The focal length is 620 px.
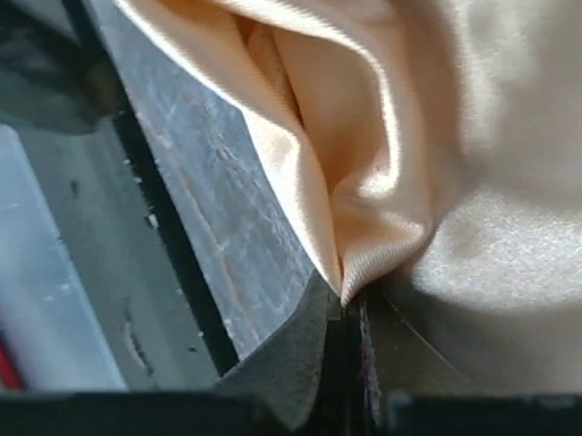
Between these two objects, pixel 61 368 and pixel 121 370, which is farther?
pixel 61 368

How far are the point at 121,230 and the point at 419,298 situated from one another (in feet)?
0.587

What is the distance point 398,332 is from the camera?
0.100 meters

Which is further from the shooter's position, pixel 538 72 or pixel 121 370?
pixel 121 370

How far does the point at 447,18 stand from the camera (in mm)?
98

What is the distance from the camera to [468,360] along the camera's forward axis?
0.122 m

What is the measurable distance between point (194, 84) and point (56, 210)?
0.548 feet

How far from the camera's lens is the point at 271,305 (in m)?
0.199

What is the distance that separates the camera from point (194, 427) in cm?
3.4

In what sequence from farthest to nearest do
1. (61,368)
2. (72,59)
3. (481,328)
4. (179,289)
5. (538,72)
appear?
(61,368) → (179,289) → (481,328) → (538,72) → (72,59)

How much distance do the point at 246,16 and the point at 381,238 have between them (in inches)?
1.83

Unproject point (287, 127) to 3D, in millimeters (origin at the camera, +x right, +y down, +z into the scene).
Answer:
(0, -16, 110)

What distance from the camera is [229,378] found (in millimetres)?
87

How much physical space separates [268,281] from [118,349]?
6.29 inches

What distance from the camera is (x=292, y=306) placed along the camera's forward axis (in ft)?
0.618

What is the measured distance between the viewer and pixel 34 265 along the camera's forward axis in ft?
1.340

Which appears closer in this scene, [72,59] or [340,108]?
[72,59]

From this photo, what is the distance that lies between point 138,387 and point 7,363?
33.2cm

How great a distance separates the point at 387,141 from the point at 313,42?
22 mm

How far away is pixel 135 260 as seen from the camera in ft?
0.892

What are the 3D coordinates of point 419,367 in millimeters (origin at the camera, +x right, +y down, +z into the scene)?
(18, 21, 86)

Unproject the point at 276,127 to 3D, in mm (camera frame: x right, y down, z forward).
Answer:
(-2, -16, 111)

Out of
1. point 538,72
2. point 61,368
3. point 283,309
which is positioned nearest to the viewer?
point 538,72
